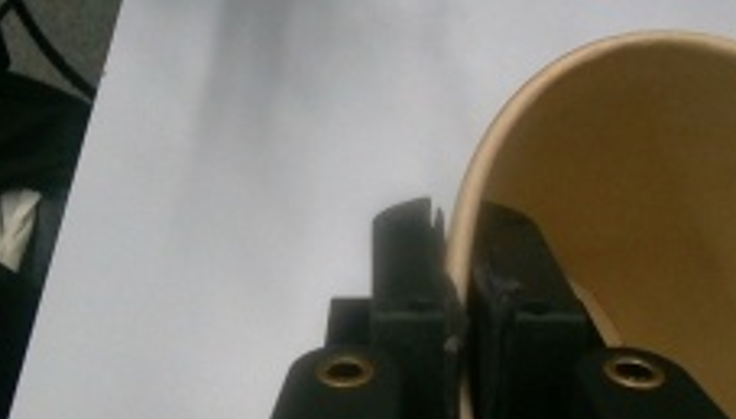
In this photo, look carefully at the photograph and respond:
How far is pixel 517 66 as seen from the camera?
415 mm

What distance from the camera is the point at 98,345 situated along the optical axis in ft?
1.065

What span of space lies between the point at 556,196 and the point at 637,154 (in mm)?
21

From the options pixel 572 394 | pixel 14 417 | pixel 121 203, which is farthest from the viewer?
pixel 121 203

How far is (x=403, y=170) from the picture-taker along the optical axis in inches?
14.88

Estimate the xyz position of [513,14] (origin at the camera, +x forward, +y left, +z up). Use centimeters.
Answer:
(43.2, -8.9, 11.9)

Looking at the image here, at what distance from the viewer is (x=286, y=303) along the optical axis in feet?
1.120

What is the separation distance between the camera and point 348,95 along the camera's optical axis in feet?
1.299

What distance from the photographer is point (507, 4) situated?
17.10 inches

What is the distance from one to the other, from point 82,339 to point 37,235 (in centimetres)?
9.3

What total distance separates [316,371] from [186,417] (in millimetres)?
265

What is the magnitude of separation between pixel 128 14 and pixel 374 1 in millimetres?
143

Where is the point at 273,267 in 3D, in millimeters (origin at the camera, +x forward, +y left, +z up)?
(348, 46, -29)

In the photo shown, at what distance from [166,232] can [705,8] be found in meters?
0.358

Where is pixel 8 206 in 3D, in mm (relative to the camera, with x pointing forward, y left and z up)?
(396, 201, 2)

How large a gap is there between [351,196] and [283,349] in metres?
0.087

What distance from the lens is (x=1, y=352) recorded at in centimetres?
32.9

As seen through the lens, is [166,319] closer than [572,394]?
No

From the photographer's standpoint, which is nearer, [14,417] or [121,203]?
[14,417]

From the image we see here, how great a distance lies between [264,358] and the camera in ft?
1.077

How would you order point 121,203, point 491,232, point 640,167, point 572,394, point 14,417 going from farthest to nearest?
point 121,203, point 14,417, point 640,167, point 491,232, point 572,394

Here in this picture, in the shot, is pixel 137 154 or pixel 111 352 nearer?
pixel 111 352

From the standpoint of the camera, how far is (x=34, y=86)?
455 millimetres
